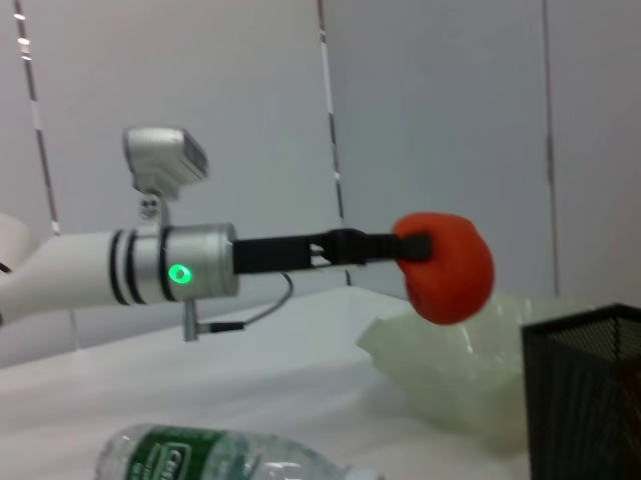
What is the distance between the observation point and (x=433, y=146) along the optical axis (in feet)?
2.400

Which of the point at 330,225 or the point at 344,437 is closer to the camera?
the point at 344,437

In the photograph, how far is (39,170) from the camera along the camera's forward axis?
770 mm

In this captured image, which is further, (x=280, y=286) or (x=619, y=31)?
(x=280, y=286)

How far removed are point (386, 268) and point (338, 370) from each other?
0.941 feet

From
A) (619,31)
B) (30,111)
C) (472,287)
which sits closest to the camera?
(472,287)

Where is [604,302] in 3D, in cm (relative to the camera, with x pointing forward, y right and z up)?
(56.9, 25.7, -5.7)

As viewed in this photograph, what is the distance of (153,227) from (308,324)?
37.0 centimetres

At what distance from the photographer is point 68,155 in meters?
0.782

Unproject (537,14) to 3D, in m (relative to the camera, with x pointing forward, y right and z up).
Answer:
(0.571, 0.196, 0.212)

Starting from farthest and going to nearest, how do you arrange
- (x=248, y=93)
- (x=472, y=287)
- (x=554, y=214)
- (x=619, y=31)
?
(x=248, y=93)
(x=554, y=214)
(x=619, y=31)
(x=472, y=287)

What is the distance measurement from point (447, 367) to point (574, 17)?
333 millimetres

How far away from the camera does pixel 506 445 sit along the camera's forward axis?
0.432 meters

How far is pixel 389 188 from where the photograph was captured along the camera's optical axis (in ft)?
2.714

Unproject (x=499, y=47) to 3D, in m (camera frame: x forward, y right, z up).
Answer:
(0.617, 0.173, 0.196)

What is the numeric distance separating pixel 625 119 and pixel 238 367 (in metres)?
0.441

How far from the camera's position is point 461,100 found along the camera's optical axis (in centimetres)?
67.7

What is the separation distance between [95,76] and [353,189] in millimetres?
381

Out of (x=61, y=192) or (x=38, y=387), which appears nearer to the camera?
(x=38, y=387)

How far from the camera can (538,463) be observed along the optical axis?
348 mm

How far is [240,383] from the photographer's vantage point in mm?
604

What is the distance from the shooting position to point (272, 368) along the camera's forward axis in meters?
0.637

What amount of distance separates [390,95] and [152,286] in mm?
464
